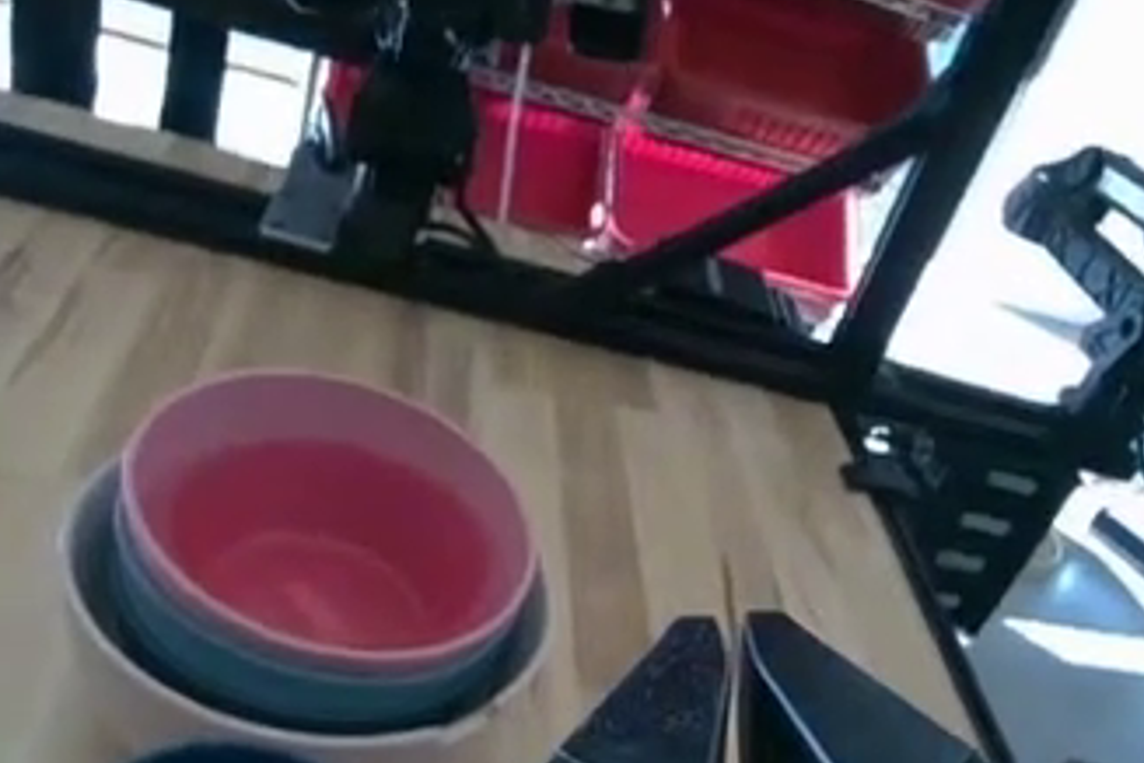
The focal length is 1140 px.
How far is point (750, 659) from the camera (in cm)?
9.5
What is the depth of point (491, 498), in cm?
45.9
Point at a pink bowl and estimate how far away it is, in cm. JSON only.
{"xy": [323, 516], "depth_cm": 47.0}
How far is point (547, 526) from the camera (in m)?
0.642
